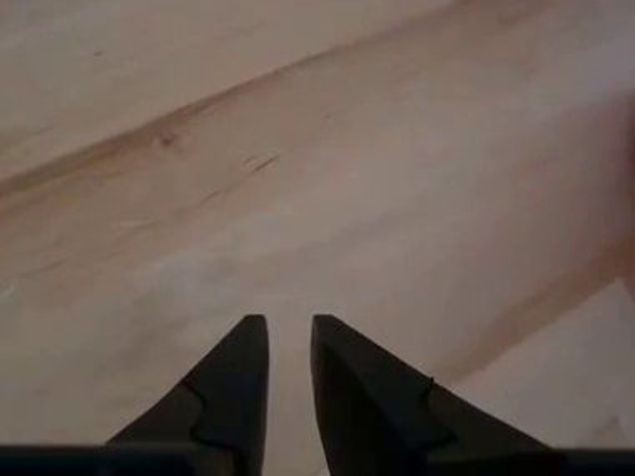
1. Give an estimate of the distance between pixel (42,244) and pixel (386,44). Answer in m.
0.157 meters.
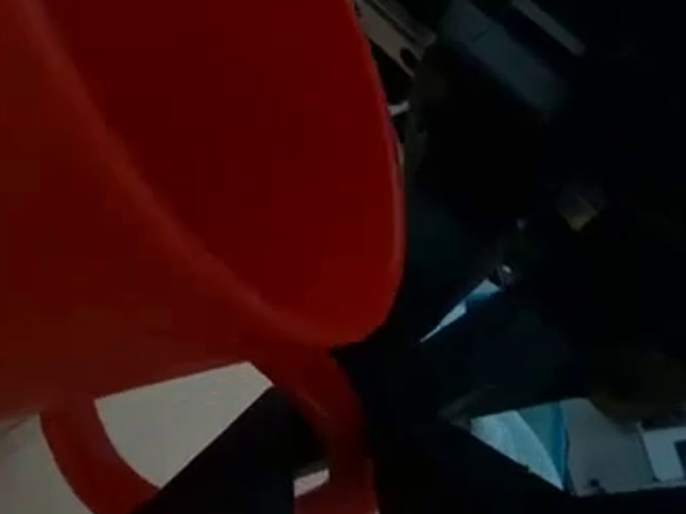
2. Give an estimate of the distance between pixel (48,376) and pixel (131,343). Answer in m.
0.018 meters.
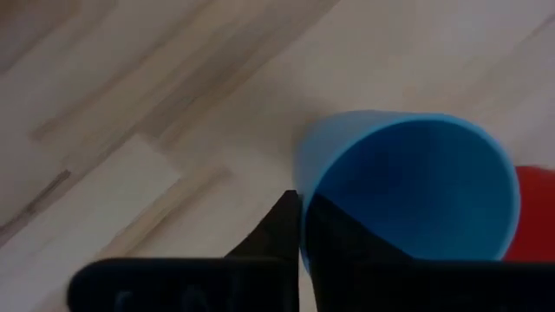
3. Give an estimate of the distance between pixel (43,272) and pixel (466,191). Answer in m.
0.261 meters.
